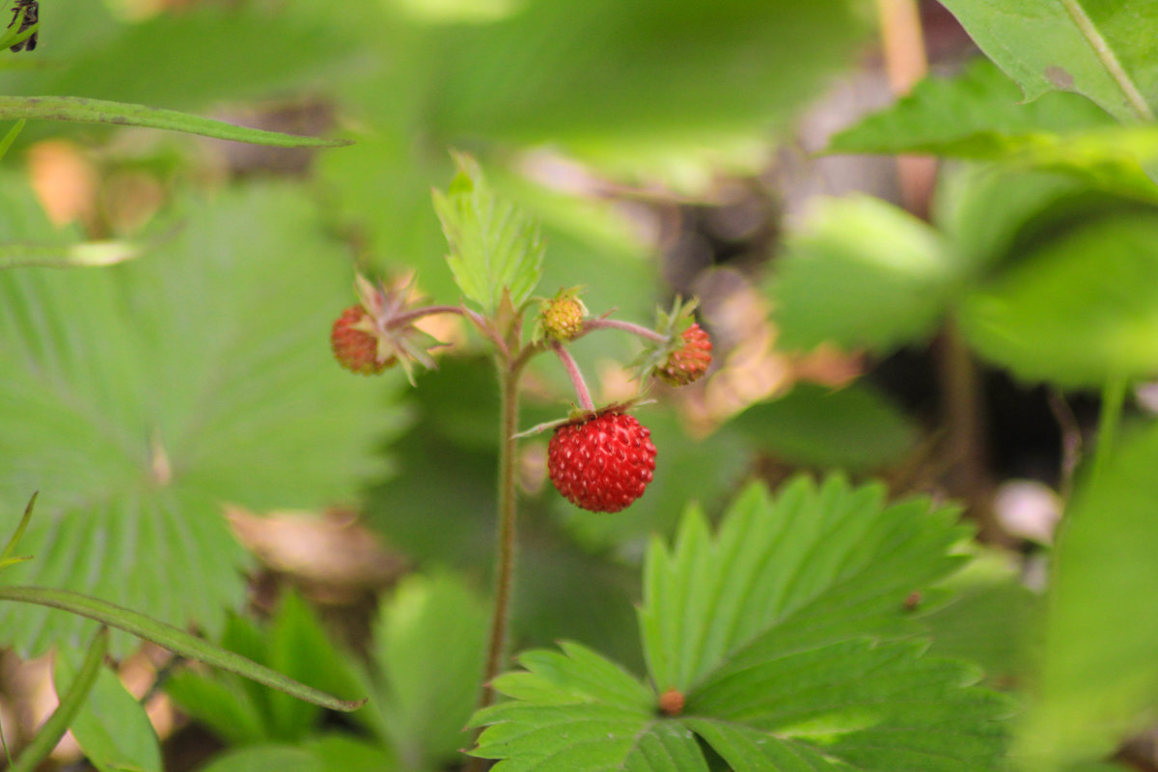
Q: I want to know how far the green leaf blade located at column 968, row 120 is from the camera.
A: 15 centimeters.
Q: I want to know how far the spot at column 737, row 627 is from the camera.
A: 15 centimeters.
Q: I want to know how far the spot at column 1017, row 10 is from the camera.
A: 13 centimeters.
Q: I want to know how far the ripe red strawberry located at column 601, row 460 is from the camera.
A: 12 centimeters.
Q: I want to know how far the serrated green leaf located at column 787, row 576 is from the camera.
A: 15 centimeters.
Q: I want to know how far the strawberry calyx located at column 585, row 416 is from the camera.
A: 12 centimeters.
